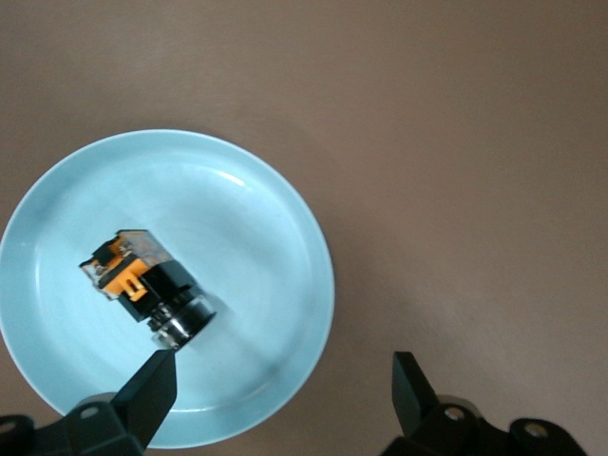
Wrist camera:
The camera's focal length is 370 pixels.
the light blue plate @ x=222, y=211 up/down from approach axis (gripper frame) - 7 centimeters up.
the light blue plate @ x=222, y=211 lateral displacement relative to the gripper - 4 centimeters to the left.
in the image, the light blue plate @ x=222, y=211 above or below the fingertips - Above.
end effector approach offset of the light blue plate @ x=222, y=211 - 6 centimeters.
